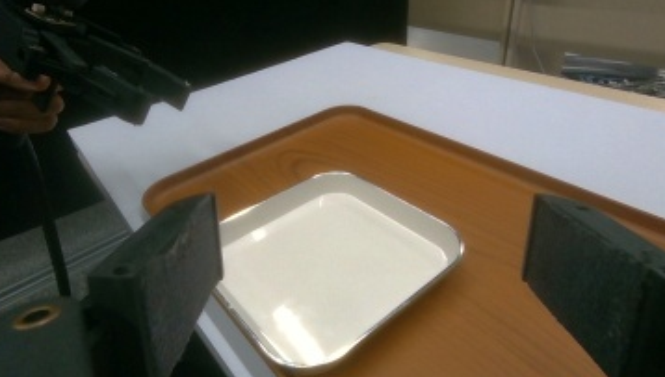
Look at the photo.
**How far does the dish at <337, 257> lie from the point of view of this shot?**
29.8 centimeters

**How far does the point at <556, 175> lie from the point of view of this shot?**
36.4 centimeters

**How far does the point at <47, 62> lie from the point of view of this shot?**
25.3 centimeters

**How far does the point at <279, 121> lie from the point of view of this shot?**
50.7 centimeters

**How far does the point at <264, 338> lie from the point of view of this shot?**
24.6 centimeters

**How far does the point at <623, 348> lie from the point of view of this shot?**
7.0 centimeters

